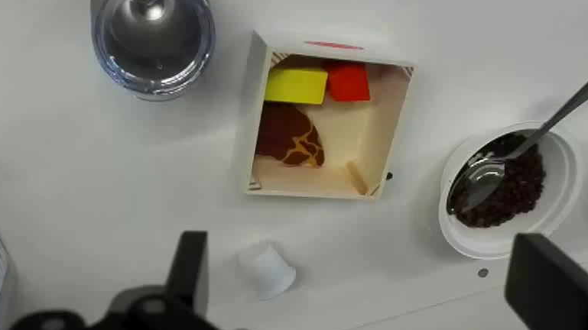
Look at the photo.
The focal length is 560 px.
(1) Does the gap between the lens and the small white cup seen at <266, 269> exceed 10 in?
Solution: Yes.
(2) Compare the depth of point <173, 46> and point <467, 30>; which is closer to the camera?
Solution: Point <173, 46>.
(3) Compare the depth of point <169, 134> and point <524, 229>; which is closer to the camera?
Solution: Point <169, 134>.
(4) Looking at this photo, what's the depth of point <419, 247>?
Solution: ~25.6 in.
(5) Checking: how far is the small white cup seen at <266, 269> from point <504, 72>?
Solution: ~12.1 in.
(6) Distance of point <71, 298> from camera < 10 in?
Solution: No.
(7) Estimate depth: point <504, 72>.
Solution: ~22.6 in.
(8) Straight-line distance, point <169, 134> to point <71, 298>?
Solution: ~8.3 in.
